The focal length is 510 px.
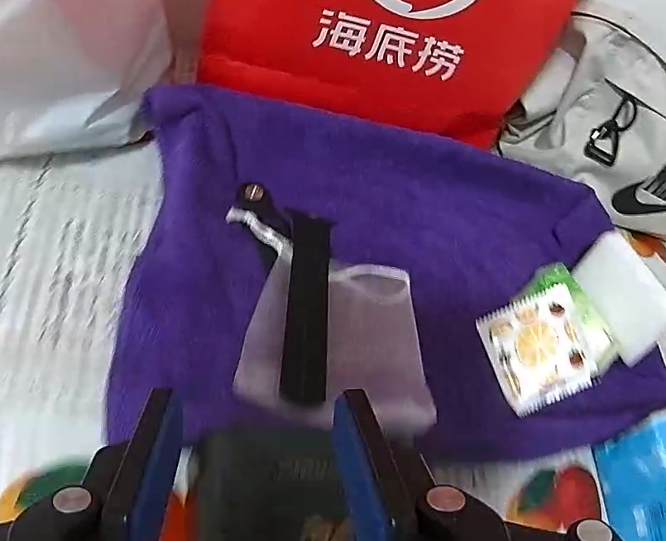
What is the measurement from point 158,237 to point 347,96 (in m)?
0.166

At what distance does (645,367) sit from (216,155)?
324 millimetres

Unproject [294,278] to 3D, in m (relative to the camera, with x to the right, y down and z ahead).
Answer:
(-0.020, 0.004, 0.258)

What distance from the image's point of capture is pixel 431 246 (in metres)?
0.328

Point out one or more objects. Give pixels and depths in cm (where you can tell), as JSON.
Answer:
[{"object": "mesh pouch", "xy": [348, 335]}, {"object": "black strap", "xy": [302, 311], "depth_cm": 24.3}, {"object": "purple towel", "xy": [390, 213], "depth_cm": 33.1}]

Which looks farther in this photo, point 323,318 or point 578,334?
point 578,334

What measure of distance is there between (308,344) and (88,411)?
0.103 meters

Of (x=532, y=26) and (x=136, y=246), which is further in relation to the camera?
(x=532, y=26)

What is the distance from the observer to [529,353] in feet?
0.939

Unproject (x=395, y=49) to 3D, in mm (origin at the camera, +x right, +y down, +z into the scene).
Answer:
(43, -137, 296)

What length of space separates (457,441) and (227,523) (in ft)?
0.377

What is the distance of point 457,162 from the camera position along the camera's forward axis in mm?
354

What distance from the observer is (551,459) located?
26.9 cm

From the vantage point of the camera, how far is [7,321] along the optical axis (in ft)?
0.666

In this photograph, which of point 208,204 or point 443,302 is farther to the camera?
point 443,302

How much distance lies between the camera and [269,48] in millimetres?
291

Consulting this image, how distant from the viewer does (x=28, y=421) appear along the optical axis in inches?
7.19

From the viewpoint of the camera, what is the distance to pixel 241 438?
0.513ft
